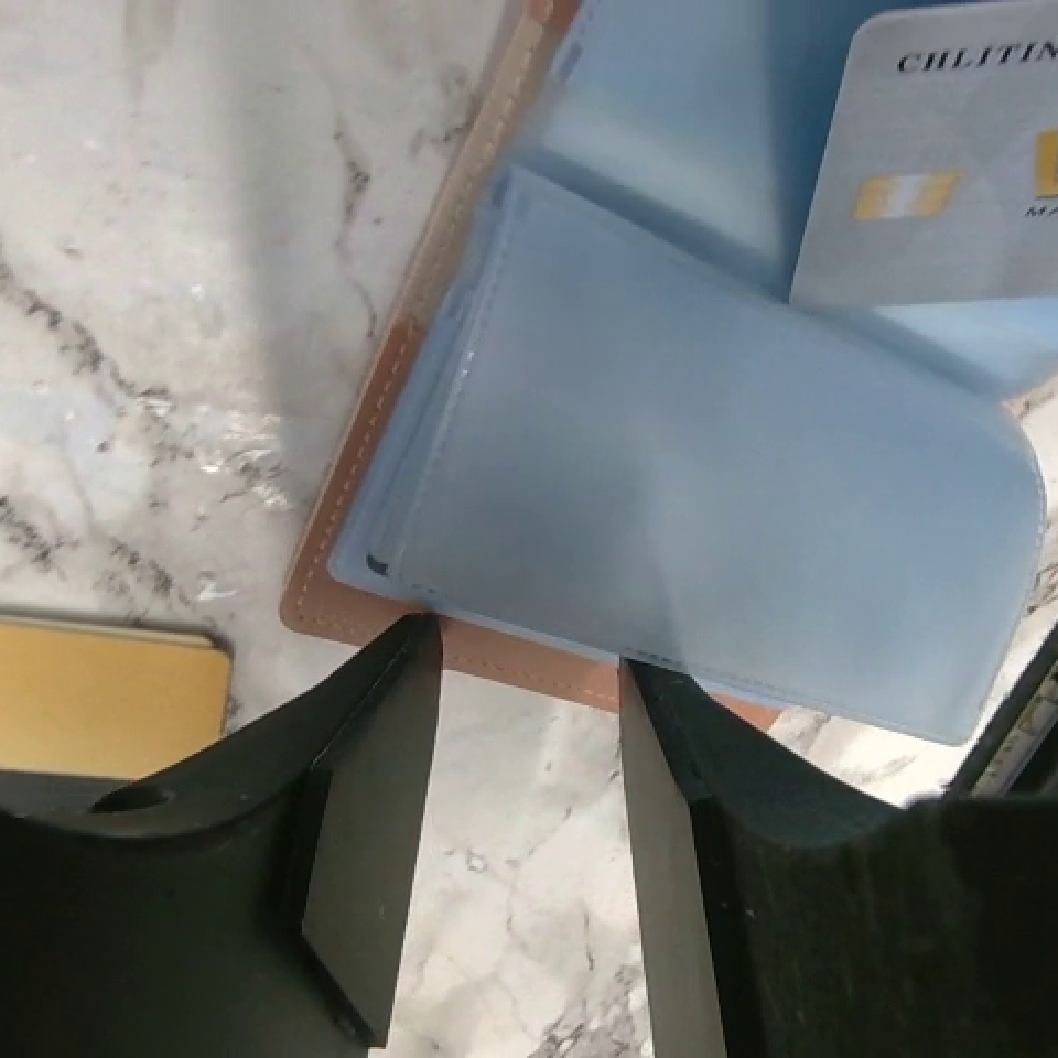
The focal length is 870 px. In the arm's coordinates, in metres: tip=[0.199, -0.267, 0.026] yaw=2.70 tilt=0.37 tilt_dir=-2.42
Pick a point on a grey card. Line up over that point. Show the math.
Grey card: at (1010, 142)
Spot straight below the gripper: (513, 603)
Gap right in the image ~ 0.053 m
Gap up in the image ~ 0.082 m
Image right, in the arm's axes = (cos(yaw), sin(yaw)) = (cos(2.70), sin(2.70)) = (-0.904, 0.427)
Image up, in the arm's axes = (-sin(yaw), cos(yaw)) = (-0.427, -0.904)
Move = gap right * image right + gap up * image up = 0.053 * (-0.904, 0.427) + 0.082 * (-0.427, -0.904) = (-0.083, -0.051) m
New position = tip + move = (0.199, -0.267) + (-0.083, -0.051) = (0.116, -0.318) m
Length of the move = sqrt((-0.083)**2 + (-0.051)**2) = 0.097 m
Lined up already (within 0.02 m)? 0.097 >= 0.02, so no
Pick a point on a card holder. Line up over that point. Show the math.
Card holder: at (673, 472)
Spot straight below the gripper: (513, 603)
Gap right in the image ~ 0.018 m
Gap up in the image ~ 0.041 m
Image right, in the arm's axes = (cos(yaw), sin(yaw)) = (cos(2.70), sin(2.70)) = (-0.904, 0.427)
Image up, in the arm's axes = (-sin(yaw), cos(yaw)) = (-0.427, -0.904)
Move = gap right * image right + gap up * image up = 0.018 * (-0.904, 0.427) + 0.041 * (-0.427, -0.904) = (-0.034, -0.029) m
New position = tip + move = (0.199, -0.267) + (-0.034, -0.029) = (0.165, -0.296) m
Length of the move = sqrt((-0.034)**2 + (-0.029)**2) = 0.045 m
Lined up already (within 0.02 m)? 0.045 >= 0.02, so no
